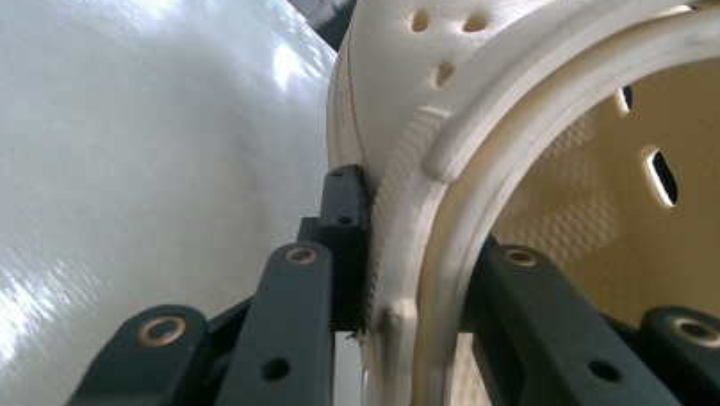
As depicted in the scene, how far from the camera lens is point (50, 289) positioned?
240 mm

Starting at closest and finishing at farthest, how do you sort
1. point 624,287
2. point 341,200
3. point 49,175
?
1. point 341,200
2. point 624,287
3. point 49,175

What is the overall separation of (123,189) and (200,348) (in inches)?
11.61

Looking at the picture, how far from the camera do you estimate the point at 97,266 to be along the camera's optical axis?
26.7cm

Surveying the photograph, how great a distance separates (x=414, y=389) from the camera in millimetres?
80

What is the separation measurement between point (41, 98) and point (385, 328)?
1.058 ft

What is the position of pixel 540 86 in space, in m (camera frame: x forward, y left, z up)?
(0.069, -0.033, 0.021)

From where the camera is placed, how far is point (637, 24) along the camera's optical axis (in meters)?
0.067

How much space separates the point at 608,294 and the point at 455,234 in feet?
0.436

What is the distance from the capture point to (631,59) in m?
0.068

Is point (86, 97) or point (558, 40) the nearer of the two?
point (558, 40)

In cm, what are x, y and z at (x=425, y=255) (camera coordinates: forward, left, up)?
(7.6, -1.3, -1.0)

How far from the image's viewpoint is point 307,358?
53 mm

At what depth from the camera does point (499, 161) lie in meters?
0.071

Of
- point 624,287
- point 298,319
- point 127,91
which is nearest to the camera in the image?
point 298,319

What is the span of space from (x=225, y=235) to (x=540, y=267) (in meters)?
0.334

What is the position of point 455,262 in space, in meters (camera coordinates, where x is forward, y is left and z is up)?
(0.075, -0.018, -0.012)

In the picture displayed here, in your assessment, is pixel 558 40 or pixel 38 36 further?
pixel 38 36

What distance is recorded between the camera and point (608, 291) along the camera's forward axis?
16.6cm

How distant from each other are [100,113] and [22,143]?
0.205 ft

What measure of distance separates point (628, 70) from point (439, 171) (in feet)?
0.128

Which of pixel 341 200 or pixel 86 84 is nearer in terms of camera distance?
pixel 341 200

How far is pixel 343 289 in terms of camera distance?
0.283ft
